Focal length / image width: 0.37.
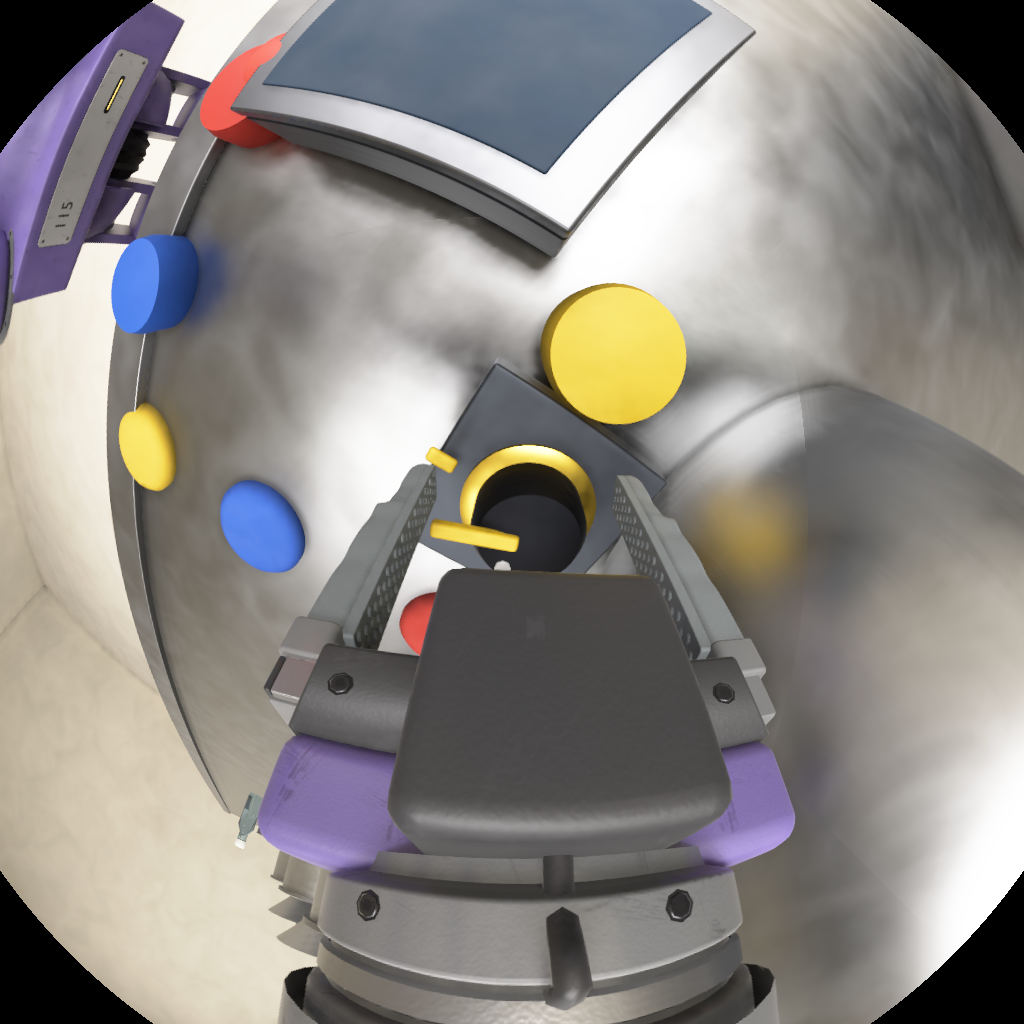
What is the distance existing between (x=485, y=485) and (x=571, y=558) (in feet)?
0.177

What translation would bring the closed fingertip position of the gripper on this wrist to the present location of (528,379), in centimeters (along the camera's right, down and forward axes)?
(0.2, -5.3, 0.8)

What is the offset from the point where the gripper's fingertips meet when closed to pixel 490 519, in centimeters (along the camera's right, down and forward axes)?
(-1.6, 1.5, -0.2)

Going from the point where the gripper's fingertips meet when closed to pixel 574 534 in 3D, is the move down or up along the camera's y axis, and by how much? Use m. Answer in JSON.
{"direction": "down", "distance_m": 0.022}

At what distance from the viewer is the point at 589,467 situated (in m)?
0.188

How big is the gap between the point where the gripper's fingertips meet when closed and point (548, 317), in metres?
0.090

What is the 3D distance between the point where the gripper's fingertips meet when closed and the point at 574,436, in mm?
37

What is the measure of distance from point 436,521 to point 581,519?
0.214 feet

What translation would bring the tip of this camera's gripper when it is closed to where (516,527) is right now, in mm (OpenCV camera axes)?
(-4, 18, -3)

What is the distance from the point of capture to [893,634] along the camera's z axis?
0.223 ft

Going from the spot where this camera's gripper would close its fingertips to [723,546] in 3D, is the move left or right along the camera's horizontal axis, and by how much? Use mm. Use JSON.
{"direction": "right", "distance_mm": 91}

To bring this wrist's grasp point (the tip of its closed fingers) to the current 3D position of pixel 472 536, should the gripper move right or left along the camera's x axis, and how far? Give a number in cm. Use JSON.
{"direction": "left", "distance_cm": 2.3}

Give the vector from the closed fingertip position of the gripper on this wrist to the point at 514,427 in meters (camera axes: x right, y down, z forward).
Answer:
(-0.005, -0.029, 0.010)

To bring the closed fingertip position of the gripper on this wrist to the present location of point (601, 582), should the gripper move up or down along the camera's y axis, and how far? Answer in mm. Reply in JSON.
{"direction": "down", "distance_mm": 21}

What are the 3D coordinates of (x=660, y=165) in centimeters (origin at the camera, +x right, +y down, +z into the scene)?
(7.9, -18.5, 12.9)

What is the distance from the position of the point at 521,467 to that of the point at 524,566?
47 millimetres

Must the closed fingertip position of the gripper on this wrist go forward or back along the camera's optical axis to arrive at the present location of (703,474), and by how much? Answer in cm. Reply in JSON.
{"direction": "forward", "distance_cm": 2.5}

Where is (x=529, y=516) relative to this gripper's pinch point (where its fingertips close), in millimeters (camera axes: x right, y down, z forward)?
(1, 14, -5)

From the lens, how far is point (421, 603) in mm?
267

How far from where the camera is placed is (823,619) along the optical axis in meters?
0.093
